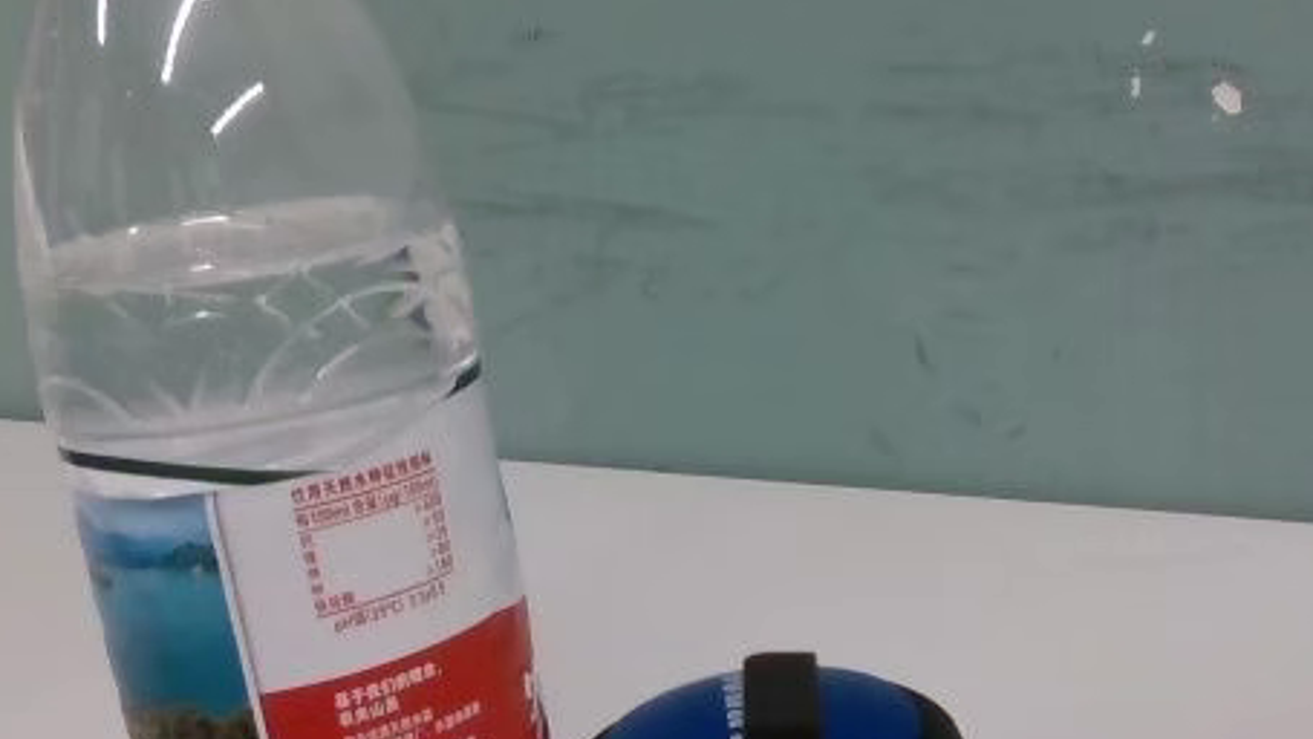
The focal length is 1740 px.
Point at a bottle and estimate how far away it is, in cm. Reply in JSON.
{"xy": [238, 249], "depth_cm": 24.0}
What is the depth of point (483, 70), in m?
0.64
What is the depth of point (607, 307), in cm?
64.2
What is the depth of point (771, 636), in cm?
48.1
